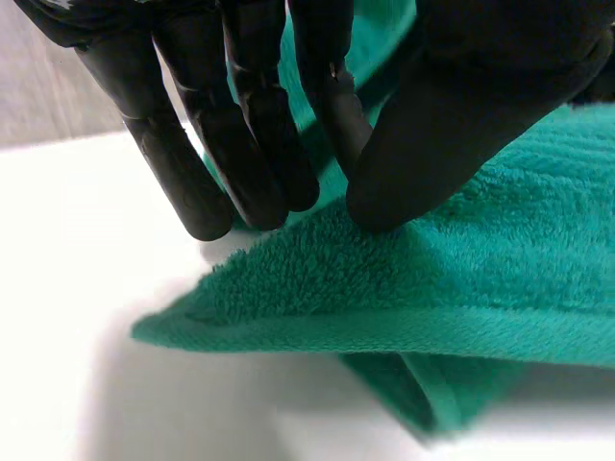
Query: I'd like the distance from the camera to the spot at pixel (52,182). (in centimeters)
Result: approx. 40.2 cm
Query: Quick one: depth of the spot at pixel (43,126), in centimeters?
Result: approx. 55.9 cm
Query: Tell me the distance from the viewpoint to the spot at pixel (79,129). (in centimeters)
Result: approx. 58.5 cm
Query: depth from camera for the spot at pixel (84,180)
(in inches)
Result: approx. 15.5 in
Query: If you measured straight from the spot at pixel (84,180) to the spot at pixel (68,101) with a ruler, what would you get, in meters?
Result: approx. 0.258 m
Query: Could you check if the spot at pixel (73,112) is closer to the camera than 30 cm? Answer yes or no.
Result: no
